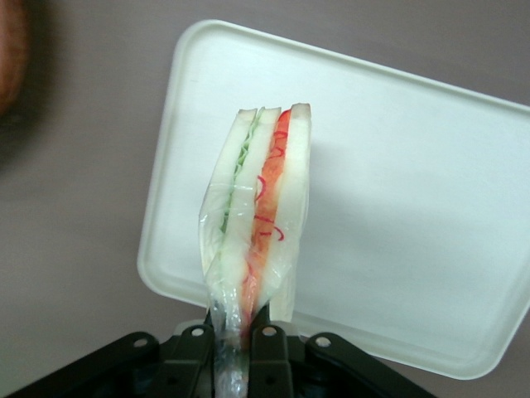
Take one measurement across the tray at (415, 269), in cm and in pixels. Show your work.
True size ≈ 26.7 cm
Opposite edges: (308, 334), (383, 67)
Size in the image = √((383 − 308)² + (334 − 67)²) = 277 px
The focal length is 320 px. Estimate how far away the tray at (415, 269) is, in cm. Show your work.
Distance from the camera = focal length × true size ÷ size in the image = 320 × 26.7 ÷ 277 = 30.8 cm
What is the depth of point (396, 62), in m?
0.275
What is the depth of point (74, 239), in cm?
34.0
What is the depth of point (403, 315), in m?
0.329
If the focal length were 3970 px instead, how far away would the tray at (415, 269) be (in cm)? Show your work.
Distance from the camera = focal length × true size ÷ size in the image = 3970 × 26.7 ÷ 277 = 382.7 cm
